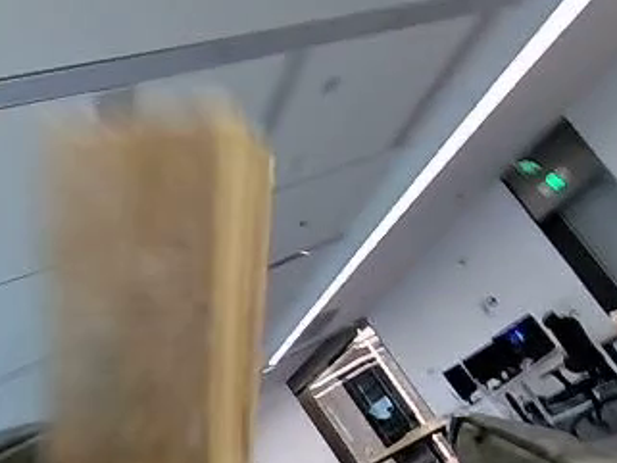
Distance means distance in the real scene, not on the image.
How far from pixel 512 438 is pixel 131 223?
2.45 inches

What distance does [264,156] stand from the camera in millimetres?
118

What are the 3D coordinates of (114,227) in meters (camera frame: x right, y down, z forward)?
(-0.028, 0.000, 0.086)

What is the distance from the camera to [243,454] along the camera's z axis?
81 millimetres

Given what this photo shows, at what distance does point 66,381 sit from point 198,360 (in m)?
0.019

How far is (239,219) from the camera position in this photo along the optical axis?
9.4cm

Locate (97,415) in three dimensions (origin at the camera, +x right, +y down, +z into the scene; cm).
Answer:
(-3.0, 2.5, 7.7)

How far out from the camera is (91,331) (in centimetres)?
8.2

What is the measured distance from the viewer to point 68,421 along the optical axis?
3.04 inches

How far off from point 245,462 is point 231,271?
2.9 centimetres

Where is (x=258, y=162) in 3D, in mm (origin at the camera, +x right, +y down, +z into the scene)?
(-9, -12, 114)

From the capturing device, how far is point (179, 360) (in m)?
0.081

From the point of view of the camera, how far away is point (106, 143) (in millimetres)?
91

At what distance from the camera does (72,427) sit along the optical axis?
0.077 meters

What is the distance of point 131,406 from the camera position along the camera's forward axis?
0.255ft
